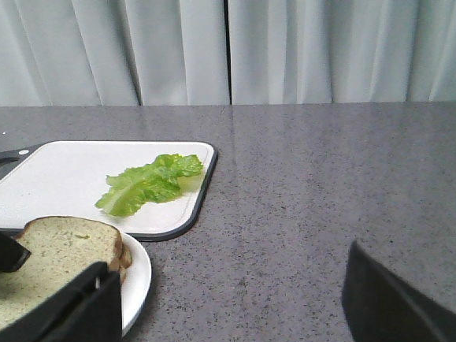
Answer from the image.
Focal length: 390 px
> What's the distance from the claw tips to the green lettuce?
about 40.7 cm
> 12 cm forward along the gripper axis — would that still leave it short of the plate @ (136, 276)? Answer yes or no.
yes
> The plate: left or right of the hand?
left
